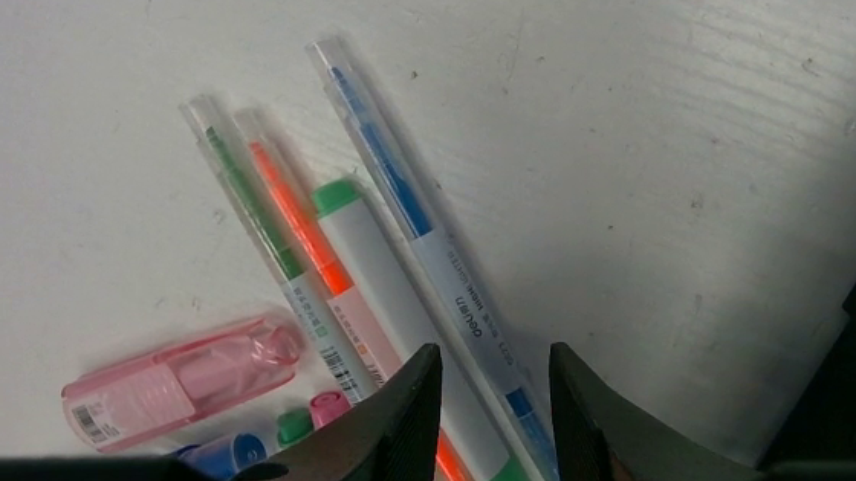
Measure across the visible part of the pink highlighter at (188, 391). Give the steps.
Actual span ~ 2.4 cm
Edges: (172, 346), (199, 419)
Span in pixels = sqrt((199 - 172)**2 + (419 - 346)**2) = 78 px
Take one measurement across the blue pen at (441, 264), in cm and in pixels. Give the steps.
Actual span ~ 1.0 cm
Edges: (426, 273), (460, 254)
Span in pixels = sqrt((460 - 426)**2 + (273 - 254)**2) = 39 px
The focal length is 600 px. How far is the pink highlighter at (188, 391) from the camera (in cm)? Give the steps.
Depth = focal length * actual span / span in pixels = 600 * 2.4 / 78 = 18.5 cm
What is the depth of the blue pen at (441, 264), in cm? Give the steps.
Depth = focal length * actual span / span in pixels = 600 * 1.0 / 39 = 15.4 cm
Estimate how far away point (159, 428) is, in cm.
18.4
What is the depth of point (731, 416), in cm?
16.1
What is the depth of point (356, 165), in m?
0.157
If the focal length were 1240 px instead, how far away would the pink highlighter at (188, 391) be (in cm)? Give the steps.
Depth = focal length * actual span / span in pixels = 1240 * 2.4 / 78 = 38.2 cm
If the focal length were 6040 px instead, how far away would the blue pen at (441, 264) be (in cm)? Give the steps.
Depth = focal length * actual span / span in pixels = 6040 * 1.0 / 39 = 154.9 cm
